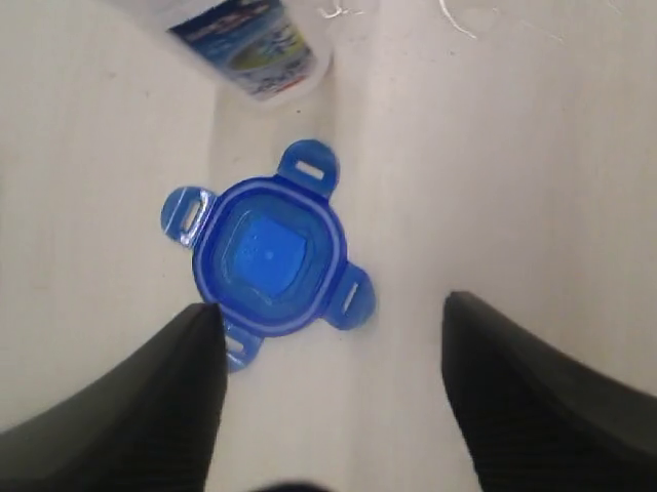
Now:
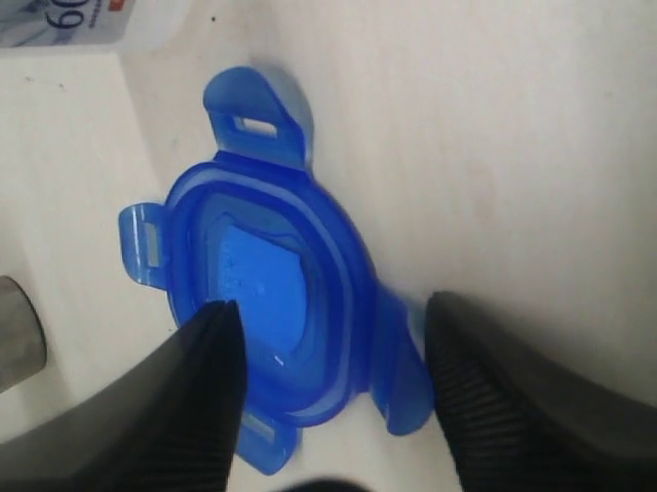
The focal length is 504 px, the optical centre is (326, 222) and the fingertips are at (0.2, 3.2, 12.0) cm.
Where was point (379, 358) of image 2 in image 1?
[336, 299]
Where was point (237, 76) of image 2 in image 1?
[314, 144]
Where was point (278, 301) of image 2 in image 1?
[279, 264]
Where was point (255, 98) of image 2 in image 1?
[318, 157]
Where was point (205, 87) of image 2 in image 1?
[293, 143]
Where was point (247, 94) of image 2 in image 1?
[315, 154]
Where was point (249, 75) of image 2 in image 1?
[322, 146]
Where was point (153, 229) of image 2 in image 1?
[197, 205]
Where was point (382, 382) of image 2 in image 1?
[337, 310]
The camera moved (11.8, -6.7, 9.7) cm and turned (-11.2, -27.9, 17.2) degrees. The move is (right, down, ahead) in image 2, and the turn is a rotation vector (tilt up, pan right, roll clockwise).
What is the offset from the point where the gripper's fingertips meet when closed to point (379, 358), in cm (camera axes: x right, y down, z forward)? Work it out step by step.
In image 1: (336, 299)
Lens distortion: small
With the camera's turn undone = (336, 299) rotated by (11.2, 27.9, -17.2) degrees = (612, 155)
Shift in x = 612 - 379 = 233 px
Pixels from centre = 612 - 326 = 286 px
Depth = (focal length * move right - pixels from centre * move ahead) / shift = (504 * 11.8 - 286 * 9.7) / 233 = (5947.2 - 2774.2) / 233 = 3173 / 233 = 13.6 cm
Right of the camera = (x - centre x) * depth / focal length = (379 - 326) * 13.6 / 504 = 1.4 cm
Down from the camera = (y - centre y) * depth / focal length = (358 - 222) * 13.6 / 504 = 3.7 cm
Offset = (right, down, depth) - fingertips = (1.4, 3.7, 13.6) - (0.2, 3.2, 12.0) = (1.2, 0.5, 1.6) cm
Is that point where the fingertips would close? maybe
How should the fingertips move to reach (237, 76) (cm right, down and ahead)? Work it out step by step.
In image 1: (314, 144)
Lens distortion: small
With the camera's turn undone = (314, 144) rotated by (11.2, 27.9, -17.2) degrees = (536, -9)
Shift in x = 536 - 237 = 299 px
Pixels from centre = 536 - 326 = 210 px
Depth = (focal length * move right - pixels from centre * move ahead) / shift = (504 * 11.8 - 210 * 9.7) / 299 = (5947.2 - 2037) / 299 = 3910.2 / 299 = 13.1 cm
Right of the camera = (x - centre x) * depth / focal length = (237 - 326) * 13.1 / 504 = -2.3 cm
Down from the camera = (y - centre y) * depth / focal length = (76 - 222) * 13.1 / 504 = -3.8 cm
Offset = (right, down, depth) - fingertips = (-2.3, -3.8, 13.1) - (0.2, 3.2, 12.0) = (-2.5, -7.0, 1.1) cm
Is that point where the fingertips would close? no
